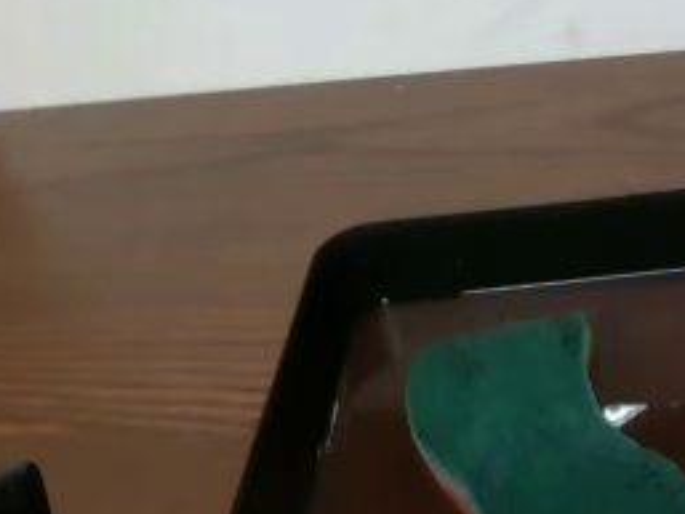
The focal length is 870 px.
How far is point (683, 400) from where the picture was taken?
30.9 centimetres

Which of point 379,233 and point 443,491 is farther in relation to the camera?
point 379,233

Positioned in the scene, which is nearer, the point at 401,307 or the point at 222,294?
the point at 401,307

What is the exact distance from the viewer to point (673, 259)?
0.36 meters

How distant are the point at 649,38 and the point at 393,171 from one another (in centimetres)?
20.9

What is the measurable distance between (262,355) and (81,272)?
15.1 centimetres

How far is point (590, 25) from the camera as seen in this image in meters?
0.57

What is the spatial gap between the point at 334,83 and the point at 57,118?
226mm

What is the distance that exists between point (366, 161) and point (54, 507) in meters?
0.27

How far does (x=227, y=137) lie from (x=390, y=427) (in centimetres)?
32.2

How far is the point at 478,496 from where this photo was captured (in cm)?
26.4

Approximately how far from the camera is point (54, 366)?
0.43 meters

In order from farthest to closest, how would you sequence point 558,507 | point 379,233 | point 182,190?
point 182,190 → point 379,233 → point 558,507

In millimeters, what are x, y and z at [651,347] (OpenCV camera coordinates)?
(123, 36, 335)

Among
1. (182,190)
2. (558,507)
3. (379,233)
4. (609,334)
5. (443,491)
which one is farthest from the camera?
(182,190)

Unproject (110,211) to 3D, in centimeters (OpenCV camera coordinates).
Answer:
(-13.9, -2.8, 55.2)

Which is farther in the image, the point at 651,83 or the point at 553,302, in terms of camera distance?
the point at 651,83

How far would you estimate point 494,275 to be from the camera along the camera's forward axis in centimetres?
38.6

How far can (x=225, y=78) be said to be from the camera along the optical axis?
67.3 cm

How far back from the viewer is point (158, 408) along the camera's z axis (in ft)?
1.26

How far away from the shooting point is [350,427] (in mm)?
343

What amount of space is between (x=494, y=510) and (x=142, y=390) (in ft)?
0.63

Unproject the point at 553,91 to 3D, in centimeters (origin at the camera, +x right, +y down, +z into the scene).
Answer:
(13.9, -10.9, 55.3)
